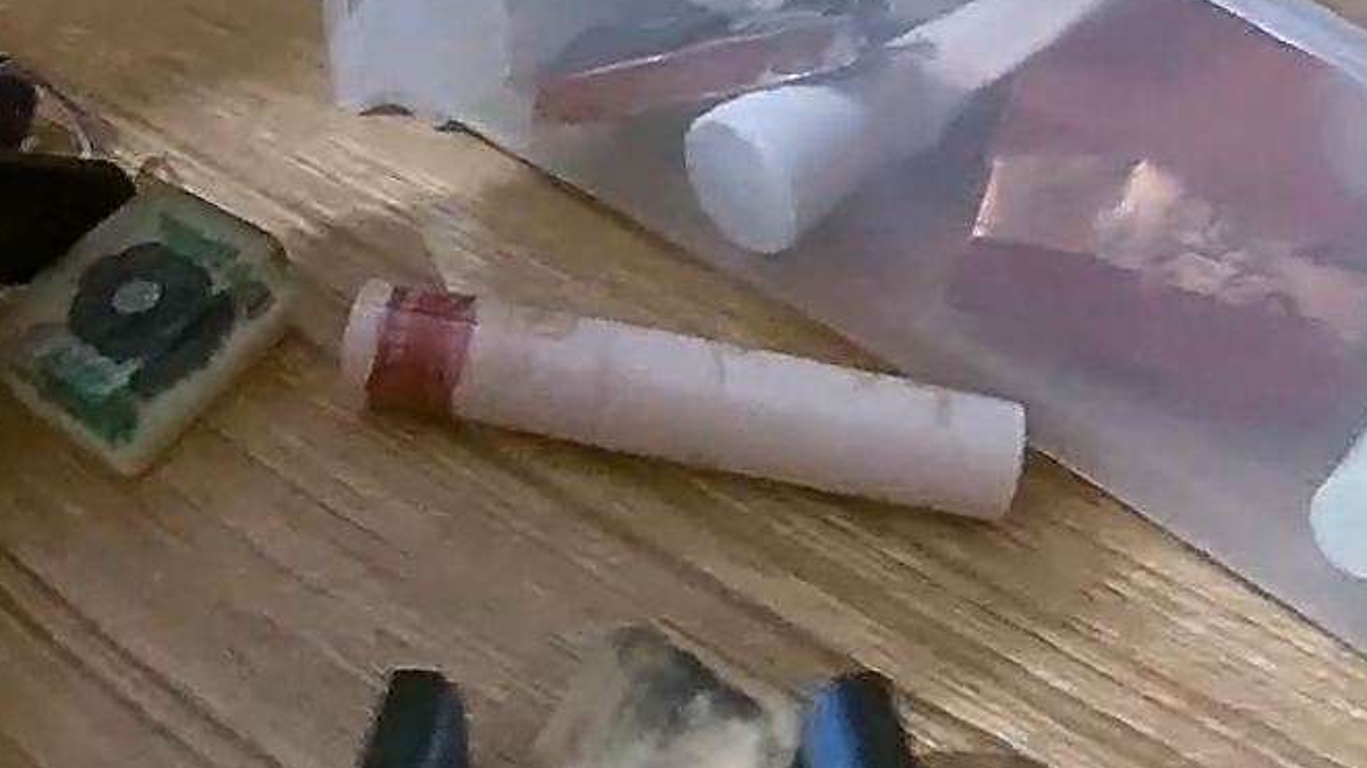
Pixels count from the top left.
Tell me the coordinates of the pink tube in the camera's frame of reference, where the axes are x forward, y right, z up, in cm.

(15.1, 0.8, 0.2)

